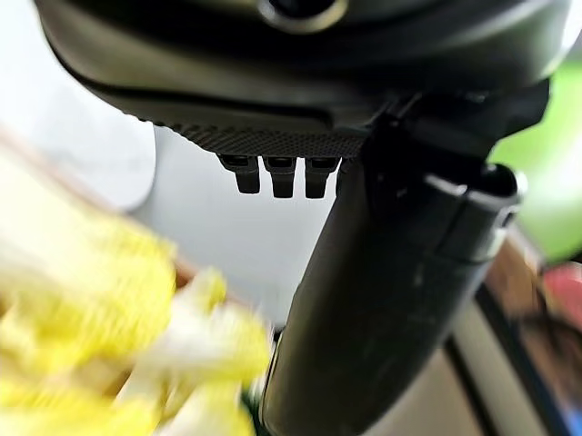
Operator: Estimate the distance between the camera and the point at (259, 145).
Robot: About 7.6 cm
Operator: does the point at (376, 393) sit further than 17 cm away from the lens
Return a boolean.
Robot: False
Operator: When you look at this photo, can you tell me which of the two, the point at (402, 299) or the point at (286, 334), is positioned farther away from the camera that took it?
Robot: The point at (286, 334)
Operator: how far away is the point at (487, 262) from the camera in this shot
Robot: About 5.5 cm
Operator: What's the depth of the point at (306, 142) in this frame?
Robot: About 7.1 cm
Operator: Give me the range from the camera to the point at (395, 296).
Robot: About 6.1 cm
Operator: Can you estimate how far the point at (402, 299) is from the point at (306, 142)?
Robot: About 4.5 cm
